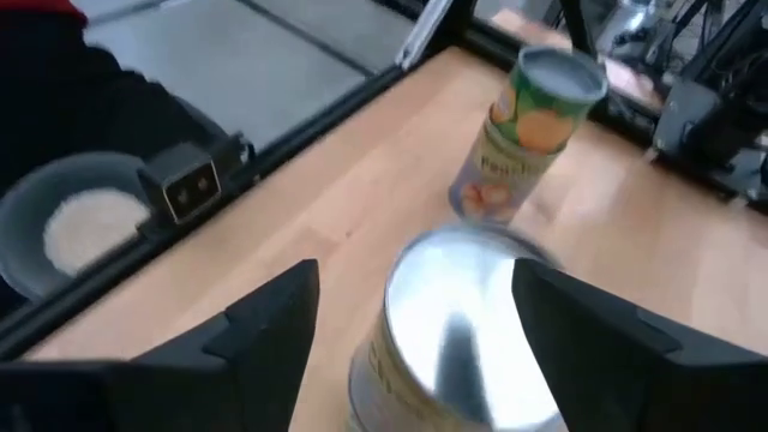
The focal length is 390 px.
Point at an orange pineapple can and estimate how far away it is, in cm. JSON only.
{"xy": [556, 85], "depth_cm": 25.7}
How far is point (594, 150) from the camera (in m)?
0.473
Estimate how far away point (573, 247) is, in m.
0.373
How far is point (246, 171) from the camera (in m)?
0.354
